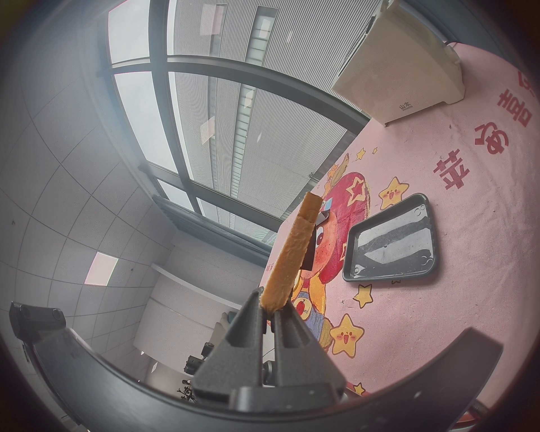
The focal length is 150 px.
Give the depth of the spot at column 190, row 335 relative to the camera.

2.78 meters

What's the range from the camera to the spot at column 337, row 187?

0.42 meters

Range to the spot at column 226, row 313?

3.26 meters

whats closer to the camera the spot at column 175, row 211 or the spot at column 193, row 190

the spot at column 193, row 190

